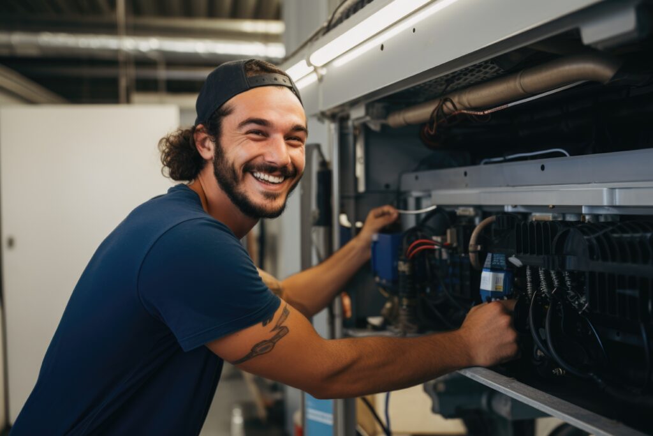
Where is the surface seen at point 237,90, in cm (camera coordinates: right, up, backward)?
(-21, 29, -121)

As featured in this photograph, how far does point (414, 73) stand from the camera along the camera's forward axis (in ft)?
3.13

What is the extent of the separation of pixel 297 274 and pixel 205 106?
0.58 meters

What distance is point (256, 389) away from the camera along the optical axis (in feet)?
11.8

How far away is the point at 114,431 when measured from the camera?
1035mm

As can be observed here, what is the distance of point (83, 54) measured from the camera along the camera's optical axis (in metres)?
3.79

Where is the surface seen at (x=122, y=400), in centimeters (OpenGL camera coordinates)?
(-40, -36, -103)

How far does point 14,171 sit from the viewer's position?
2.99m

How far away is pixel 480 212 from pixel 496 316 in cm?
34

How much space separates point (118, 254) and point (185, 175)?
17.7 inches

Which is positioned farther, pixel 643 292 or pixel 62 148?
pixel 62 148

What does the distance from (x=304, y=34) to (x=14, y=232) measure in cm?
201

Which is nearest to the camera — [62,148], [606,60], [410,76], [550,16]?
[550,16]

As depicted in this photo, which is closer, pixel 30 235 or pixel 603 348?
pixel 603 348

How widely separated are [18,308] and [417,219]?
2.60m

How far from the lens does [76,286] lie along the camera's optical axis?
1.12m

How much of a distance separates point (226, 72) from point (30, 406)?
2.74 ft

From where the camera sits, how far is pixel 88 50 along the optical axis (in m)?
3.73

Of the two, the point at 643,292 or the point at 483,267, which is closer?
the point at 643,292

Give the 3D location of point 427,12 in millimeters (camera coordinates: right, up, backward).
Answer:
(172, 349, -888)

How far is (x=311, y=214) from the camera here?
5.32 feet

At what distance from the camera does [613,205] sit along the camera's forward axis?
2.82 feet

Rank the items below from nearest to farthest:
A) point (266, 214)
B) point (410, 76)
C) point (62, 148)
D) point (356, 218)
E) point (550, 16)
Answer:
point (550, 16)
point (410, 76)
point (266, 214)
point (356, 218)
point (62, 148)
